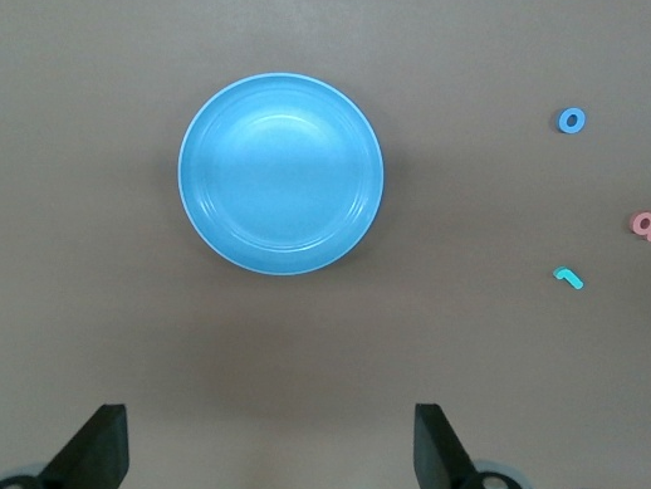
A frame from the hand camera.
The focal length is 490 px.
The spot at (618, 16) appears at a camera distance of 46 centimetres.
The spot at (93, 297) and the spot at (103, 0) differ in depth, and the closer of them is the spot at (103, 0).
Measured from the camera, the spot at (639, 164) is 50 centimetres away.
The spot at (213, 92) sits 46 centimetres from the camera.
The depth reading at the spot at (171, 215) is 50 centimetres.
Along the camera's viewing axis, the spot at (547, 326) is 56 centimetres out.
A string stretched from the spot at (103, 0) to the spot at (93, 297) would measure 30 centimetres.
